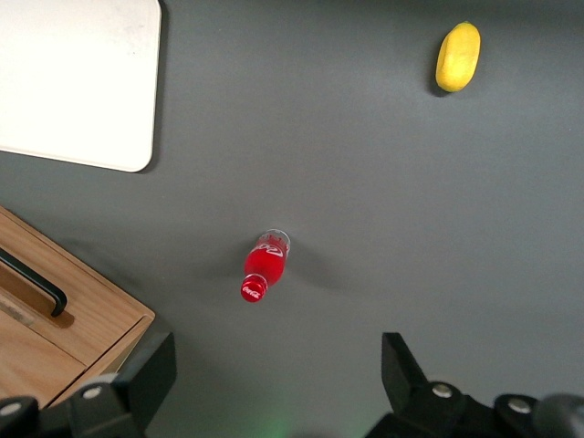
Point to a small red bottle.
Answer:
(263, 268)

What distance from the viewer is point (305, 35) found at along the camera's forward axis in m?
0.511

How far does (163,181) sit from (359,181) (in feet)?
1.035

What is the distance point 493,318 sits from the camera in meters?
0.591

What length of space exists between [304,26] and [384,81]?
14.2cm

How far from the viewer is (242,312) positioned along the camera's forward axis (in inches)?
24.14

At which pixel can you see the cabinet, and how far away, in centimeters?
[82,315], 51.3 centimeters

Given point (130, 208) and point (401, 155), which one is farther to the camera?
point (130, 208)

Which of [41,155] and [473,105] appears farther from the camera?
[41,155]

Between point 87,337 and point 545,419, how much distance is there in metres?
0.548

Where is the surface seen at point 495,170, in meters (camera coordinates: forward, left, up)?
(0.538, -0.308, 0.076)

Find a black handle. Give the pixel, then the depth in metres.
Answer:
[43, 285], 0.473 metres

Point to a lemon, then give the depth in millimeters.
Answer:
[456,57], 465 millimeters

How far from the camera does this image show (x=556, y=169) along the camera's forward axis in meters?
0.534

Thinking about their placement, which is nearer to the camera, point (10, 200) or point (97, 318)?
point (97, 318)

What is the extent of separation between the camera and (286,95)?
0.531 m

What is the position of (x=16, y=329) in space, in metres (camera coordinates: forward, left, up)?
(0.433, 0.347, -0.137)

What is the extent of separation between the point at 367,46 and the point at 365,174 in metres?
0.186

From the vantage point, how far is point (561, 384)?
2.006 ft

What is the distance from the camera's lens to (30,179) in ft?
1.904

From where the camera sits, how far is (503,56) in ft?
1.654
